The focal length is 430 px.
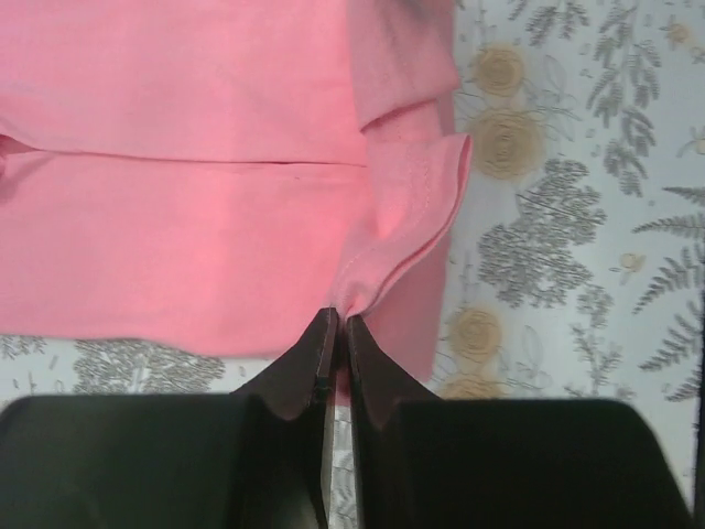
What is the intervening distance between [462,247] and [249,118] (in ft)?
0.454

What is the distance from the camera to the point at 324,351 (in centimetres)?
10.0

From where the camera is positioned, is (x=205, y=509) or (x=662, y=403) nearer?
(x=205, y=509)

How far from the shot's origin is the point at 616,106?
233 mm

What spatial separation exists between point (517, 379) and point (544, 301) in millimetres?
44

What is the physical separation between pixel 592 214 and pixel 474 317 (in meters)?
0.084

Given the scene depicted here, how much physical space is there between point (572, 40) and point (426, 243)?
16.6cm

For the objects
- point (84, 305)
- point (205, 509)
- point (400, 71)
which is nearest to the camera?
point (205, 509)

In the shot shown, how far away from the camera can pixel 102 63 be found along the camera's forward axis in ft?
0.822

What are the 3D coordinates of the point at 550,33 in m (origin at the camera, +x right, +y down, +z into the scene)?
(0.116, -0.131, 0.239)

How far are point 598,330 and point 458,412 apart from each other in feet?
0.757

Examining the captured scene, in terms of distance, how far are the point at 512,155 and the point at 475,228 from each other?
45 mm

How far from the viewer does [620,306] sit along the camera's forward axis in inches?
8.88

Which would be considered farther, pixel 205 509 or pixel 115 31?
pixel 115 31

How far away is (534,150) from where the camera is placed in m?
0.235

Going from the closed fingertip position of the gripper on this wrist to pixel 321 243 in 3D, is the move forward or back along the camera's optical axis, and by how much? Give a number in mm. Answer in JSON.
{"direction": "forward", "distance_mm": 85}

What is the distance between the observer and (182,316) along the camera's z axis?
240 mm

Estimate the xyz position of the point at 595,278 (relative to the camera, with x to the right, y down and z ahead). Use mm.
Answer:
(134, 5, 228)

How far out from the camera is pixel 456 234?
0.236 metres

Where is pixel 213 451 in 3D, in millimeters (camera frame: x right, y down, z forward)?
(-10, 14, 34)

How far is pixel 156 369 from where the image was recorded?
9.65 inches

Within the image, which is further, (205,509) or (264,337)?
(264,337)

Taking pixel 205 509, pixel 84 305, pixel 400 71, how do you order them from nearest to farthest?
pixel 205 509
pixel 400 71
pixel 84 305

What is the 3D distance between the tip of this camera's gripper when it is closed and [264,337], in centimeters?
9.5

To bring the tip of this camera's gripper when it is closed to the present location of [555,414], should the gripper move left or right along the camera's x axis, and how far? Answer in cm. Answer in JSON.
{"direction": "right", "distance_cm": 1.8}

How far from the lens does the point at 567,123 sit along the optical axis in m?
0.235

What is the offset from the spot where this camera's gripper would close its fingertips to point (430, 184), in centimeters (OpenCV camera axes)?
(3.5, -5.0, 1.8)
